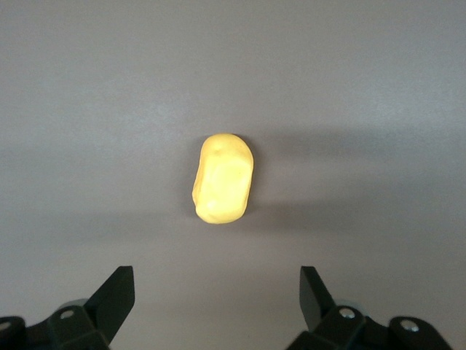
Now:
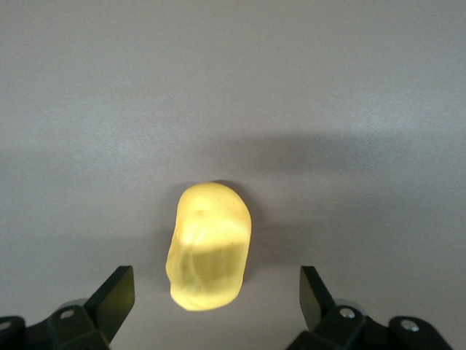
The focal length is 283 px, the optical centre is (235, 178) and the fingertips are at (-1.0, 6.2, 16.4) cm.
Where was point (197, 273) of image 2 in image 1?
[215, 192]
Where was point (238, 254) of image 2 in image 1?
[243, 179]
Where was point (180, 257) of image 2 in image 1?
[203, 182]
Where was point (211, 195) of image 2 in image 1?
[225, 140]
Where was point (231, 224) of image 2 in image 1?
[238, 160]
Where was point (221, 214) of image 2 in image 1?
[232, 152]
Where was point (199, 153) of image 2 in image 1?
[216, 113]
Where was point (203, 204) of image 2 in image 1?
[219, 146]
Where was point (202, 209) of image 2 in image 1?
[219, 149]
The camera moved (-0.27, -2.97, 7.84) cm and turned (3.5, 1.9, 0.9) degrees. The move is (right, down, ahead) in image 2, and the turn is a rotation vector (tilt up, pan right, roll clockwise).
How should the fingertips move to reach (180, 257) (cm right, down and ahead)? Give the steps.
Match in image 1: (203, 182)
Lens distortion: small
Corrected for the turn = (203, 182) rotated by (-3.5, -1.9, -0.9) degrees = (194, 200)
Shift in y = 200 - 257 = -57 px
Pixels from centre = 200 - 178 = 22 px
Depth = (focal length × move down - pixels from centre × move ahead) / shift = (283 × (-2.97) - 22 × 7.84) / (-57) = (-840.51 - 172.48) / (-57) = -1012.99 / (-57) = 17.8 cm
Right of the camera = (x - centre x) × depth / focal length = (180 - 235) × 17.8 / 283 = -3.5 cm
Down from the camera = (y - centre y) × depth / focal length = (257 - 178) × 17.8 / 283 = 5.0 cm
Offset = (right, down, depth) - fingertips = (-3.5, 5.0, 17.8) - (-1.0, 6.2, 16.4) = (-2.5, -1.2, 1.4) cm
Between the fingers? maybe
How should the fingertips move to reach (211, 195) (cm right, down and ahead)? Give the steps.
Match in image 1: (225, 140)
Lens distortion: small
Corrected for the turn = (225, 140) rotated by (-3.5, -1.9, -0.9) degrees = (215, 158)
Shift in y = 158 - 195 = -37 px
Pixels from centre = 158 - 178 = -20 px
Depth = (focal length × move down - pixels from centre × move ahead) / shift = (283 × (-2.97) - (-20) × 7.84) / (-37) = (-840.51 - (-156.8)) / (-37) = -683.71 / (-37) = 18.5 cm
Right of the camera = (x - centre x) × depth / focal length = (211 - 235) × 18.5 / 283 = -1.6 cm
Down from the camera = (y - centre y) × depth / focal length = (195 - 178) × 18.5 / 283 = 1.1 cm
Offset = (right, down, depth) - fingertips = (-1.6, 1.1, 18.5) - (-1.0, 6.2, 16.4) = (-0.6, -5.1, 2.1) cm
Between the fingers? no
